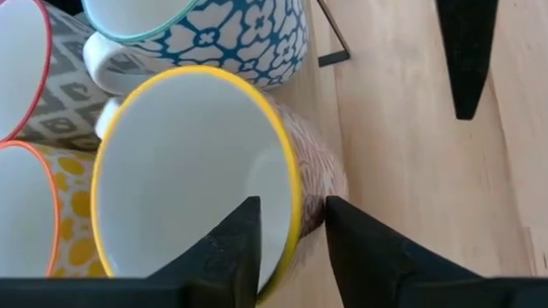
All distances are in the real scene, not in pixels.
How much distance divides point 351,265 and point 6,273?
0.180 metres

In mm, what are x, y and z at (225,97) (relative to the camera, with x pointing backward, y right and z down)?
(-123, -18, -21)

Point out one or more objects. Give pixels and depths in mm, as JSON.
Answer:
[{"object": "yellow-rimmed mug", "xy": [198, 181], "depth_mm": 148}, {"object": "blue floral mug", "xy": [218, 13], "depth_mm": 127}, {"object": "yellow-dotted mug", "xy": [14, 216], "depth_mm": 167}]

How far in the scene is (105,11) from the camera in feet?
0.451

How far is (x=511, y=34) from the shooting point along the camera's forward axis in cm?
29.3

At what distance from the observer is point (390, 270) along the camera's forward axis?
6.3cm

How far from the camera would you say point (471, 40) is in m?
0.072

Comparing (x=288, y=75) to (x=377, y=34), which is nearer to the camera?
(x=288, y=75)

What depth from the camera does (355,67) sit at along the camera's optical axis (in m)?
0.351

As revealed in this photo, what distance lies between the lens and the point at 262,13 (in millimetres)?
145

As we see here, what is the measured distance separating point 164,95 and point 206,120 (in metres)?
0.020

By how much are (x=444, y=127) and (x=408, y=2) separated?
0.135m

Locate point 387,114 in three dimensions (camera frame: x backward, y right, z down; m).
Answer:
(-0.330, 0.112, -0.039)

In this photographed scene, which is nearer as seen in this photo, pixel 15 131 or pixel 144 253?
pixel 144 253

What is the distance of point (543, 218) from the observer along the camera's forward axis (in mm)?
266

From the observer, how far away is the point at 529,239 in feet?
0.882

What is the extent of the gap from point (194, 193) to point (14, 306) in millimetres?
113

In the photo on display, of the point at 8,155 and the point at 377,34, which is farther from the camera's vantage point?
the point at 377,34
